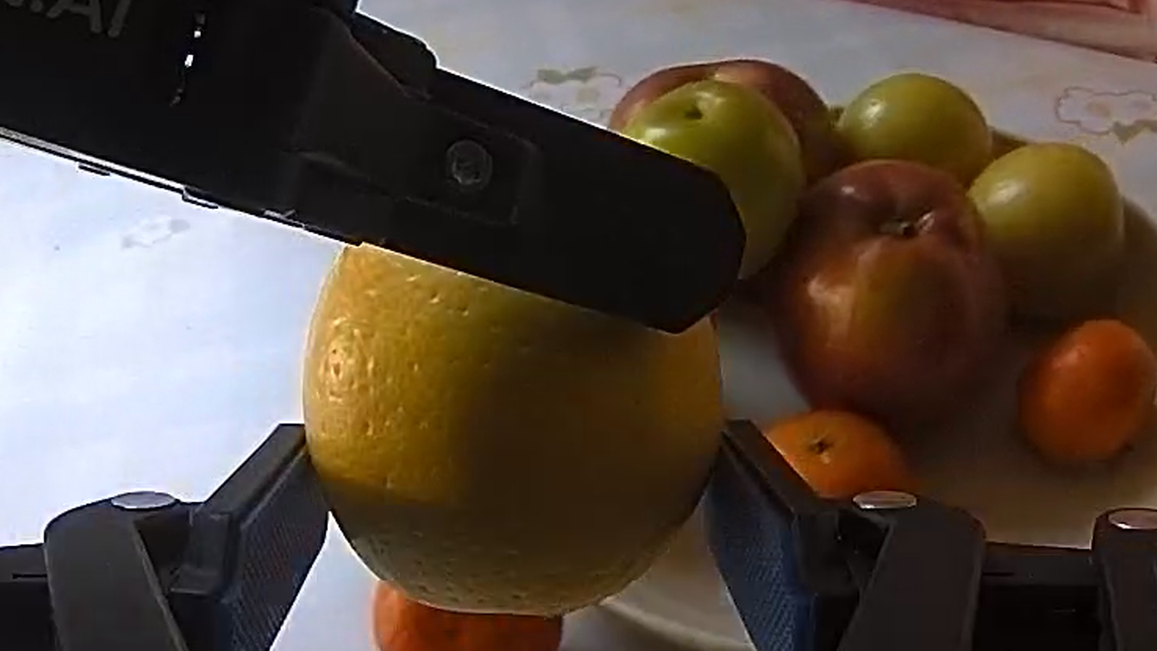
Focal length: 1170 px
**Set the gripper width for the yellow fruit @ (511, 450): how wide is it? Give it in millimeters.**
Probably around 42 mm.

**Distance of the orange @ (1087, 388) from the lens? Give it in millimeters.**
I'd estimate 241 mm.

